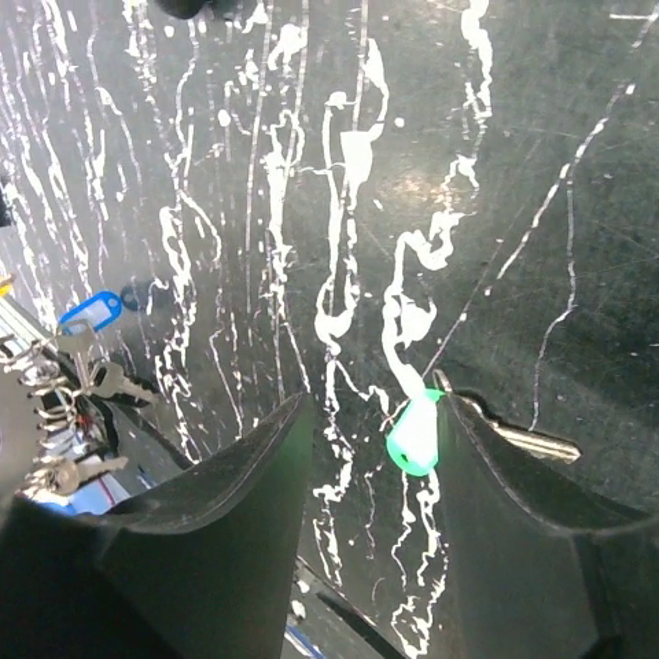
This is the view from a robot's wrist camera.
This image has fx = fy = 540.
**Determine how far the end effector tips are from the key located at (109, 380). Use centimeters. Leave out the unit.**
31.5

